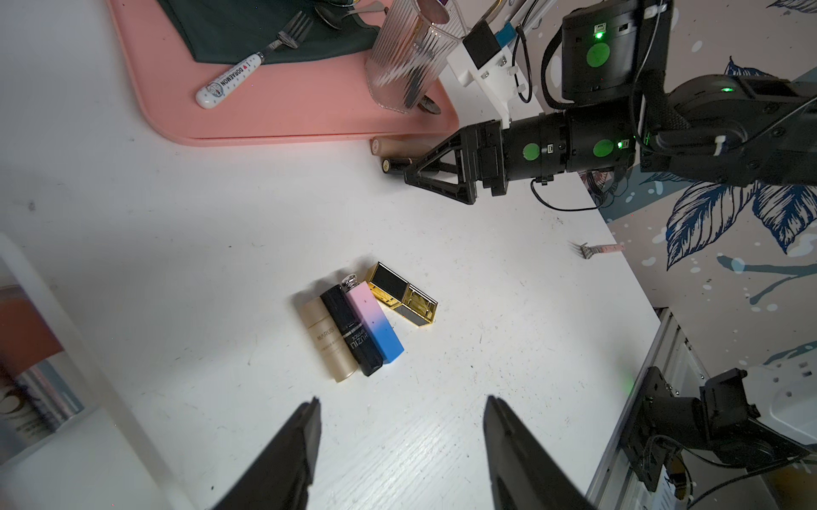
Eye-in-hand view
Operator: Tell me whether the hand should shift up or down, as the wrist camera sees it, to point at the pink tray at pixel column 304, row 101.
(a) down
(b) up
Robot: (b) up
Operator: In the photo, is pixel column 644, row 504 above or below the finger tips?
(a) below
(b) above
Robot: (a) below
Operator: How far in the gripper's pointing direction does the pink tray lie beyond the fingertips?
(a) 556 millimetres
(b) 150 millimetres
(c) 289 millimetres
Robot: (c) 289 millimetres
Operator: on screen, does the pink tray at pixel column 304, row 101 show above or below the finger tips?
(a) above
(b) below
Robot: (a) above
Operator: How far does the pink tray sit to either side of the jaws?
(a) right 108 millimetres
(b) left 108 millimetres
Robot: (b) left 108 millimetres
